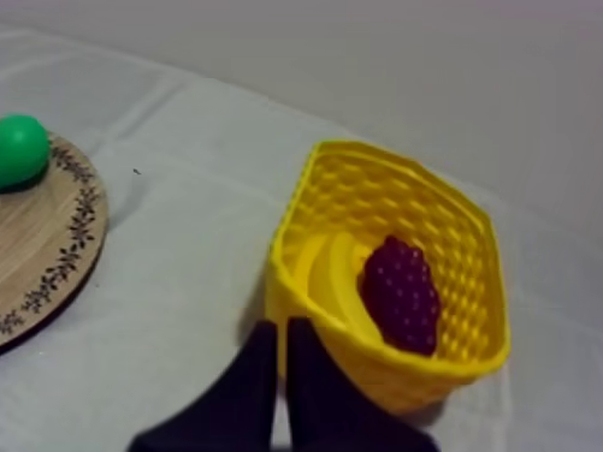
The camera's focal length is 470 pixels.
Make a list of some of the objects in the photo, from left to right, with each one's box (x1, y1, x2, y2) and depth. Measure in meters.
- yellow plastic basket: [266, 141, 510, 414], 0.445 m
- purple toy grapes: [361, 236, 442, 356], 0.392 m

